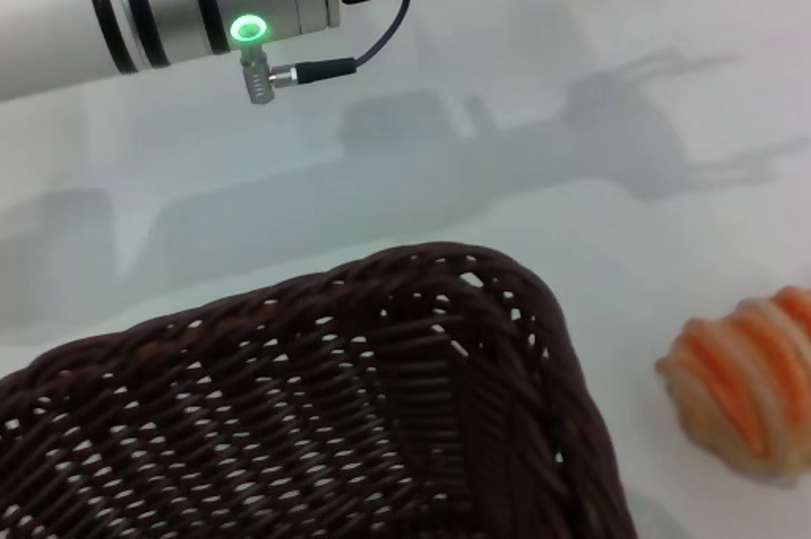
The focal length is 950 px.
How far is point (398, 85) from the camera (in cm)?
52.3
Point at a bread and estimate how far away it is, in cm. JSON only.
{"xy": [770, 385], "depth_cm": 33.3}
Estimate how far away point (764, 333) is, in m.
0.339
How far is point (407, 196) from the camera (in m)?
0.475
